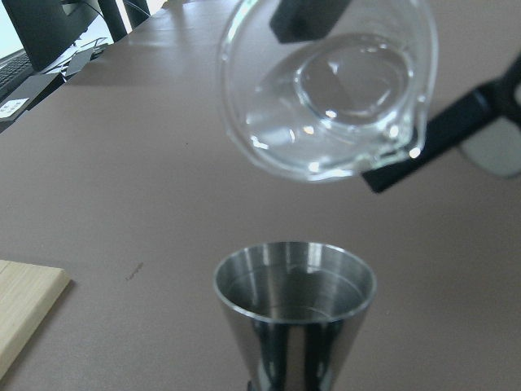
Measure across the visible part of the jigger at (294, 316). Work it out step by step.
Physical size ~ 3.8 cm
Opposite edges: (225, 316), (365, 316)
Size in pixels = 365 - 225 = 140 px
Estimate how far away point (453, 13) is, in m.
0.78
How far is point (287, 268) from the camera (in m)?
0.14
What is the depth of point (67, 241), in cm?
40.7
